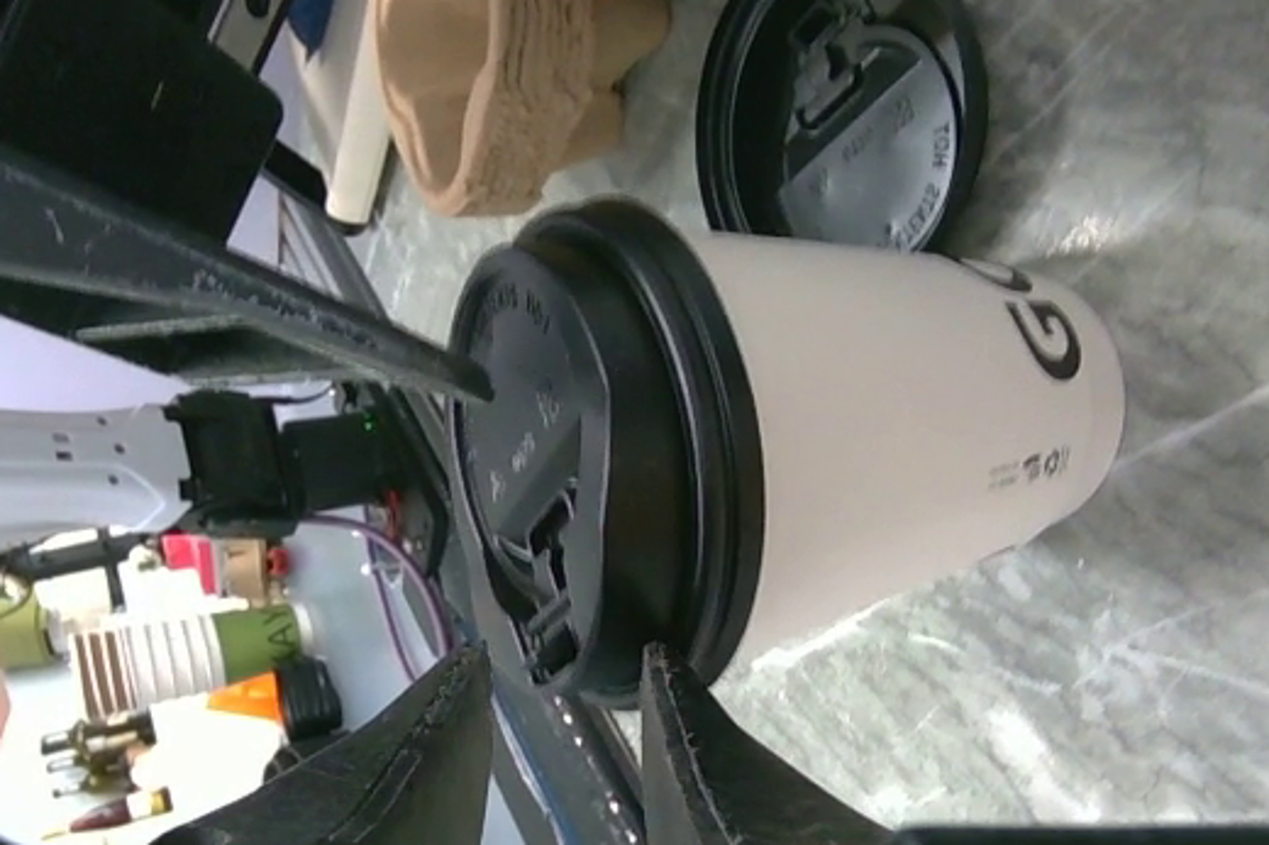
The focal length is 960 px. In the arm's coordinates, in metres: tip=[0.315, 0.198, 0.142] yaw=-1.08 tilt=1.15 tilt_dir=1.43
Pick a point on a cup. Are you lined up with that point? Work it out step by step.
Cup: at (745, 438)
Going straight down, the gripper lands at: (773, 615)
Error right in the image ≈ 0.010 m (measured in the arm's xy plane; from this camera angle, the point appears left of the landing spot)
Error up in the image ≈ 0.034 m
Image right, in the arm's axes = (cos(yaw), sin(yaw)) = (cos(-1.08), sin(-1.08)) = (0.471, -0.882)
Image up, in the arm's axes = (-sin(yaw), cos(yaw)) = (0.882, 0.471)
Move = error right · image right + error up · image up = 0.010 · (0.471, -0.882) + 0.034 · (0.882, 0.471) = (0.035, 0.007) m
Goal = tip + move = (0.315, 0.198) + (0.035, 0.007) = (0.350, 0.205) m
Length of the move = √(0.035² + 0.007²) = 0.036 m
Lined up (within 0.02 m)? 0.036 ≥ 0.02, so no
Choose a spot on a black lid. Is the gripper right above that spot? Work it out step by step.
Black lid: at (611, 487)
Going straight down, the gripper lands at: (773, 615)
Error right in the image ≈ 0.003 m
Error up in the image ≈ 0.027 m
Image right, in the arm's axes = (cos(yaw), sin(yaw)) = (cos(-1.08), sin(-1.08)) = (0.471, -0.882)
Image up, in the arm's axes = (-sin(yaw), cos(yaw)) = (0.882, 0.471)
Move = error right · image right + error up · image up = 0.003 · (0.471, -0.882) + 0.027 · (0.882, 0.471) = (0.025, 0.010) m
Goal = tip + move = (0.315, 0.198) + (0.025, 0.010) = (0.340, 0.208) m
Length of the move = √(0.025² + 0.010²) = 0.027 m
Lined up (within 0.02 m)? 0.027 ≥ 0.02, so no
